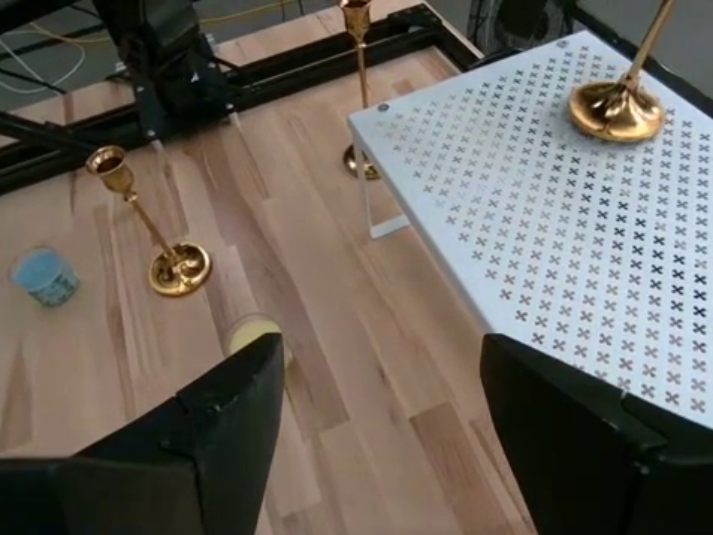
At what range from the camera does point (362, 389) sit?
1.390 ft

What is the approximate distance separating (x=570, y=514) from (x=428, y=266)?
42.1 cm

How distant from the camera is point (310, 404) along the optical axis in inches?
16.55

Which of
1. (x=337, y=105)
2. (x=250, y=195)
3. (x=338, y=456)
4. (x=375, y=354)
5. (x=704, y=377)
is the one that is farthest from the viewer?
(x=337, y=105)

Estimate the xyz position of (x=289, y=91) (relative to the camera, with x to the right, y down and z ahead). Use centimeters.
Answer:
(-9.5, -24.7, 67.7)

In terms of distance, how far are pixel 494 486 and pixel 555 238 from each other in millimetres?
198

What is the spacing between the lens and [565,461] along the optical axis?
7.5cm

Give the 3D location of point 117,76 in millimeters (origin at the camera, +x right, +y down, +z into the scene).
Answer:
(-375, -298, 742)

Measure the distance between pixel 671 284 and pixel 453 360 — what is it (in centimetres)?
19.2

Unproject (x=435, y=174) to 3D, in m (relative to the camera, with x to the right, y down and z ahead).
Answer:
(0.056, -0.066, 0.346)

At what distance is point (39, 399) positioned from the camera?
44.2 cm

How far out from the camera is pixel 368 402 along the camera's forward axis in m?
0.416

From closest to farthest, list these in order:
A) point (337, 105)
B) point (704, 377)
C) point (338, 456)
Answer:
point (704, 377) < point (338, 456) < point (337, 105)

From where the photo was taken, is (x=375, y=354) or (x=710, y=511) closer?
(x=710, y=511)

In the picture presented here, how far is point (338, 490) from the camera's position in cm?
37.8

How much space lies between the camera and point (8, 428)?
16.89 inches

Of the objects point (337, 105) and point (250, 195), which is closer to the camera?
point (250, 195)

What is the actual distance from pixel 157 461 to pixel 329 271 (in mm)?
444

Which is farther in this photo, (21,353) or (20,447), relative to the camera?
(21,353)

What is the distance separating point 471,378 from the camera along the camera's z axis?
1.382 ft

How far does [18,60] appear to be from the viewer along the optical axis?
7.834ft

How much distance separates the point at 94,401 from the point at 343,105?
18.19 inches

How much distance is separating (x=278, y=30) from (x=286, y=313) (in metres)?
0.519
